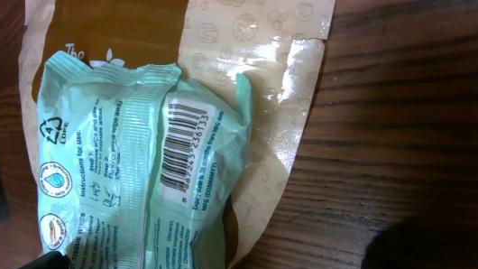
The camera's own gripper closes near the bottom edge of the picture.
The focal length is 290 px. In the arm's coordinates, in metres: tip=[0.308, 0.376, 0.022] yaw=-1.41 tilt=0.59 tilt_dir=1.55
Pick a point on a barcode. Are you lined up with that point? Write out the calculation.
Barcode: pixel (183, 148)
Going straight down, the gripper lands at: (220, 268)
Offset right in the picture ≈ -0.010 m
Offset up in the picture ≈ 0.041 m
Picture right, in the arm's axes = (cos(yaw), sin(yaw)) = (cos(-1.41), sin(-1.41)) = (0.160, -0.987)
Picture up, in the arm's axes = (-sin(yaw), cos(yaw)) = (0.987, 0.160)
Move = offset right × picture right + offset up × picture up = -0.010 × (0.160, -0.987) + 0.041 × (0.987, 0.160) = (0.039, 0.016) m
New position = tip + move = (0.308, 0.376) + (0.039, 0.016) = (0.347, 0.392) m
Length of the move = √(0.039² + 0.016²) = 0.042 m
Lined up (within 0.02 m)? 0.042 ≥ 0.02, so no
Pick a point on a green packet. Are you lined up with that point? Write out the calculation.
Green packet: pixel (142, 180)
Going straight down, the gripper lands at: (220, 268)
Offset right in the picture ≈ -0.022 m
Offset up in the picture ≈ 0.030 m
Picture right, in the arm's axes = (cos(yaw), sin(yaw)) = (cos(-1.41), sin(-1.41)) = (0.160, -0.987)
Picture up, in the arm's axes = (-sin(yaw), cos(yaw)) = (0.987, 0.160)
Move = offset right × picture right + offset up × picture up = -0.022 × (0.160, -0.987) + 0.030 × (0.987, 0.160) = (0.026, 0.027) m
New position = tip + move = (0.308, 0.376) + (0.026, 0.027) = (0.334, 0.403) m
Length of the move = √(0.026² + 0.027²) = 0.037 m
Lined up (within 0.02 m)? 0.037 ≥ 0.02, so no
